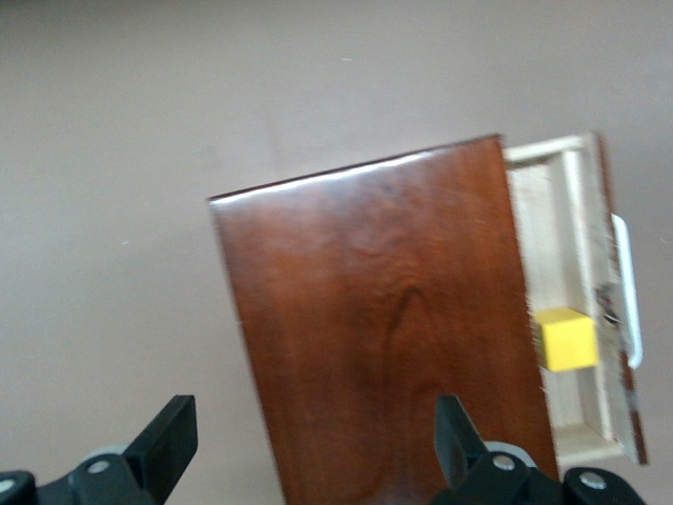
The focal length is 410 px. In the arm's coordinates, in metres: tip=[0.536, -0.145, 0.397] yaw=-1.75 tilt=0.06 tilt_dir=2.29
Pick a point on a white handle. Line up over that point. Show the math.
White handle: at (634, 342)
Spot straight below the gripper: (336, 297)
Gap right in the image ≈ 0.280 m
Gap up in the image ≈ -0.053 m
Image right, in the arm's axes = (cos(yaw), sin(yaw)) = (cos(-1.75), sin(-1.75)) = (-0.178, -0.984)
Image up, in the arm's axes = (-sin(yaw), cos(yaw)) = (0.984, -0.178)
Move = gap right × image right + gap up × image up = 0.280 × (-0.178, -0.984) + (-0.053) × (0.984, -0.178) = (-0.102, -0.266) m
Target = tip + move = (0.536, -0.145) + (-0.102, -0.266) = (0.434, -0.411) m
Length of the move = √((-0.102)² + (-0.266)²) = 0.285 m
Lined up before moving (within 0.02 m)? 0.285 ≥ 0.02, so no
